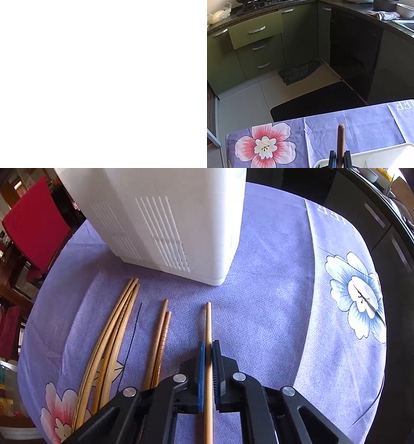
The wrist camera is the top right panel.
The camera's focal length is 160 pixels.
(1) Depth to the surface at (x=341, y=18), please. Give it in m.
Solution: 1.182 meters
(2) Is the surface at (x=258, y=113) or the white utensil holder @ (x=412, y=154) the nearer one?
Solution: the white utensil holder @ (x=412, y=154)
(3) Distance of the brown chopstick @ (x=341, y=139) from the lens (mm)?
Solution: 119 millimeters
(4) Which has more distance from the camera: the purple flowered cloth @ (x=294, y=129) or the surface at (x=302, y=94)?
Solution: the surface at (x=302, y=94)
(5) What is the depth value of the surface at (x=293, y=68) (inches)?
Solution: 72.6 inches
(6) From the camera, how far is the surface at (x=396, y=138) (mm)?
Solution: 335 millimeters
